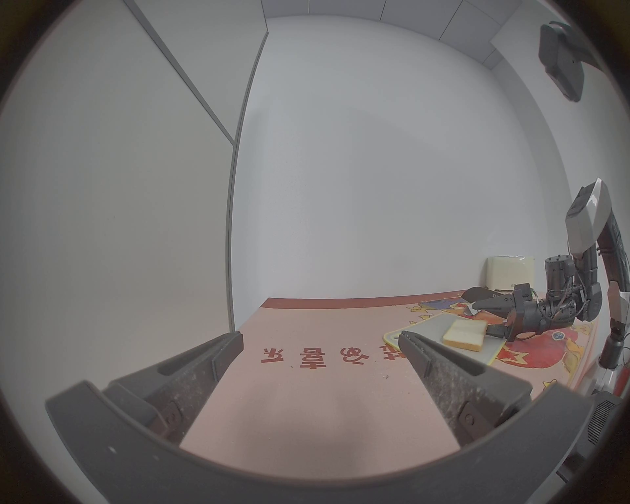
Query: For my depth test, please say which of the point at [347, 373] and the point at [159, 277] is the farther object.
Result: the point at [347, 373]
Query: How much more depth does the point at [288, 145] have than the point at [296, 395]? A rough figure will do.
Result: 45 cm
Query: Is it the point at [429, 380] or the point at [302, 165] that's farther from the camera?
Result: the point at [302, 165]
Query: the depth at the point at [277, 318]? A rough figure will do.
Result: 42 cm
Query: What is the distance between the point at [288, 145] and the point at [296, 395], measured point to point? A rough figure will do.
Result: 77 cm
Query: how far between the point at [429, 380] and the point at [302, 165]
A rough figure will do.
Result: 70 cm
